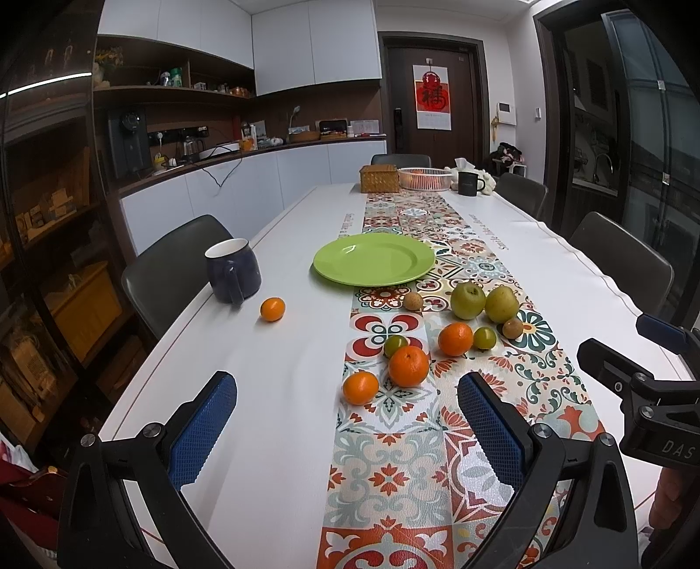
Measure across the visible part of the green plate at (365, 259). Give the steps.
True size ≈ 21.6 cm
Opposite edges: (313, 259), (434, 259)
Apparent size = 434 − 313 = 121 px
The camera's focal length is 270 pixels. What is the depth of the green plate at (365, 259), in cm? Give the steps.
Distance = focal length × true size ÷ apparent size = 270 × 21.6 ÷ 121 = 48.2 cm
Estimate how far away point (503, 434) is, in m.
0.067
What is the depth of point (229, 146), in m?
1.230
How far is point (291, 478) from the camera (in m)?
0.186
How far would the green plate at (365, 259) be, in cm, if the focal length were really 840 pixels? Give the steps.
Distance = focal length × true size ÷ apparent size = 840 × 21.6 ÷ 121 = 150.0 cm
